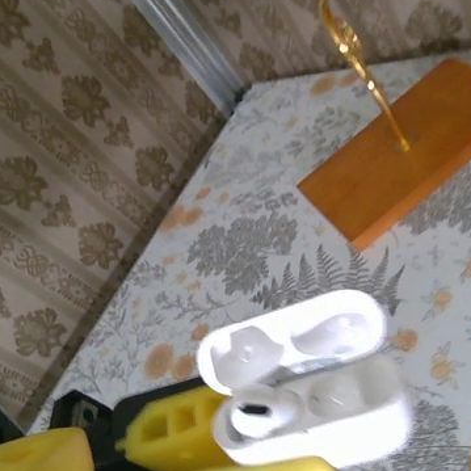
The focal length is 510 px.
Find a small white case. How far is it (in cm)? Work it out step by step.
Location: (354, 420)
Endpoints: (278, 310), (327, 460)
Apparent size = sqrt((327 - 278)^2 + (460 - 310)^2) = 158 px
Actual size: about 4.7 cm
Depth = focal length * actual size / apparent size = 510 * 4.7 / 158 = 15.2 cm
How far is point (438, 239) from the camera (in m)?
0.44
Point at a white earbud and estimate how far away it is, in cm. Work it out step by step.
Location: (264, 408)
Endpoints: (233, 407), (295, 419)
Apparent size = sqrt((295 - 233)^2 + (419 - 407)^2) = 63 px
Actual size: about 1.8 cm
Depth = focal length * actual size / apparent size = 510 * 1.8 / 63 = 14.6 cm
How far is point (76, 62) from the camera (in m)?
0.67
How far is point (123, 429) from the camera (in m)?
0.18
